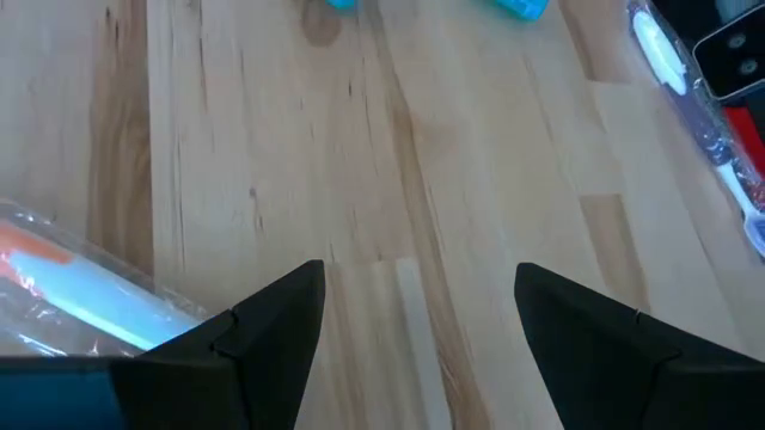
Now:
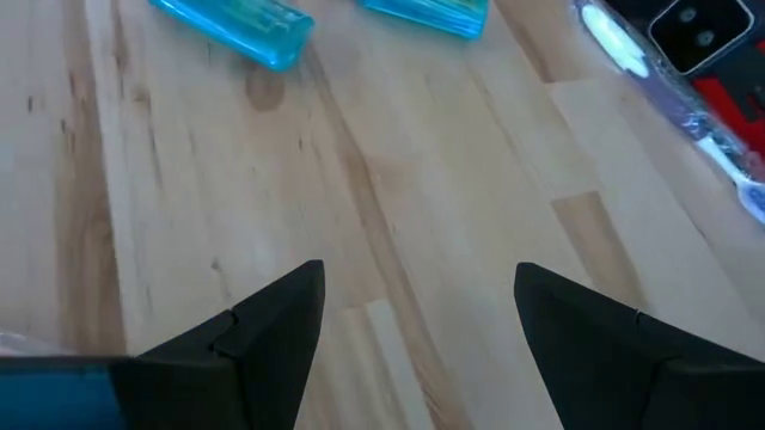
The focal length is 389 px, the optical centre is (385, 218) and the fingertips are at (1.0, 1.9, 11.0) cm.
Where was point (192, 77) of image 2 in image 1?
out of view
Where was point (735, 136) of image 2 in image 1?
[754, 168]
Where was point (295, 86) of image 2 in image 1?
[351, 27]
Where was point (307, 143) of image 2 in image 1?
[357, 90]
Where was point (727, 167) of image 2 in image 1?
[739, 196]
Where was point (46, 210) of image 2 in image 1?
[81, 99]
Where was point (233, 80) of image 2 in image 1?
[289, 7]
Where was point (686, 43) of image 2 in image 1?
[728, 69]
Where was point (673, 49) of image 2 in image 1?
[712, 73]
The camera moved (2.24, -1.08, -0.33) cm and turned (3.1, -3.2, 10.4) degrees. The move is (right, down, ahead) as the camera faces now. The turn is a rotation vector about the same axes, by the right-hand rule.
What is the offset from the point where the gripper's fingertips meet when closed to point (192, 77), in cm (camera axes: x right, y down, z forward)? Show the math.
In image 1: out of view, so can't triangulate
Depth by eye ~ 16.8 cm
Right of the camera = (x - centre x) * depth / focal length = (192 - 385) * 16.8 / 389 = -8.3 cm
Down from the camera = (y - centre y) * depth / focal length = (77 - 218) * 16.8 / 389 = -6.1 cm
Offset = (right, down, depth) - fingertips = (-8.3, -6.1, 16.8) - (1.0, 1.9, 11.0) = (-9.3, -8.0, 5.8) cm
Would the fingertips close on that exact spot? no
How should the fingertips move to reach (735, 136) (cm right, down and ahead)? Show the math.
In image 1: (754, 168)
Lens distortion: small
Without the rotation = (754, 168) rotated by (-3.1, 3.2, -10.4) degrees = (779, 116)
Disparity in x = 779 - 735 = 44 px
Pixels from centre = 779 - 385 = 394 px
Depth = (focal length * move right - pixels from centre * move ahead) / disparity = (389 * 2.24 - 394 * (-0.33)) / 44 = (871.36 - (-130.02)) / 44 = 1001.38 / 44 = 22.8 cm
Right of the camera ~ 20.9 cm
Down from the camera ~ -4.9 cm
Offset = (right, down, depth) - fingertips = (20.9, -4.9, 22.8) - (1.0, 1.9, 11.0) = (19.9, -6.8, 11.8) cm
Would the fingertips close on that exact spot? no
